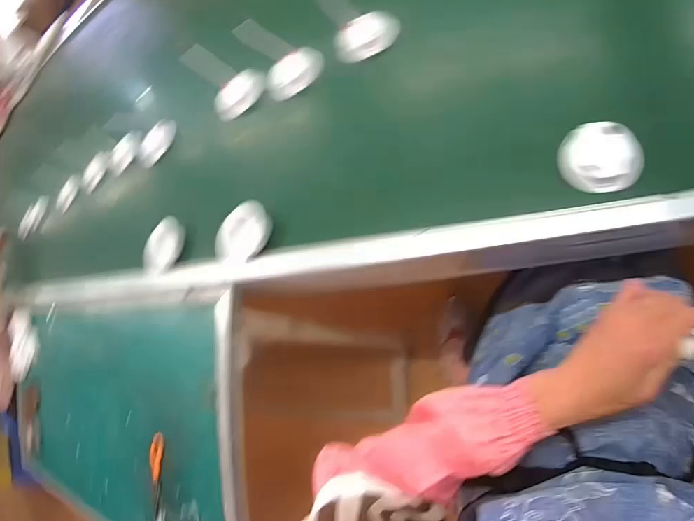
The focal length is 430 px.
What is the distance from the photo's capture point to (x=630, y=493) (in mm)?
224

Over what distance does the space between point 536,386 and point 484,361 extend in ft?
0.773

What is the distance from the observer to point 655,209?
0.314m

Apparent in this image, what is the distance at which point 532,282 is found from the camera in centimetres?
65.1

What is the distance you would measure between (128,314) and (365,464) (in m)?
0.532

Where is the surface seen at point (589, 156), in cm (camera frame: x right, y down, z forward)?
(22.5, -9.7, 34.9)

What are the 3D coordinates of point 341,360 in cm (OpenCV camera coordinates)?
(-1.7, 25.4, 108.5)

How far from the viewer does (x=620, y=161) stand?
1.107 feet

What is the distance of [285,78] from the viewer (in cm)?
58.2

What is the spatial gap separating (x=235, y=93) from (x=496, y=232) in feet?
1.526

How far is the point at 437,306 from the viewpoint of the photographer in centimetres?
106.8

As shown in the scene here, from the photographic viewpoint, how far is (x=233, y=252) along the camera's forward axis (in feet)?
1.806

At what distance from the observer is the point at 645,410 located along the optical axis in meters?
0.332

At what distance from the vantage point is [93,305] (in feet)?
2.479

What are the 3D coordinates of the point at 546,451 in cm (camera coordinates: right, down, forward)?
(18.9, 19.2, 36.0)
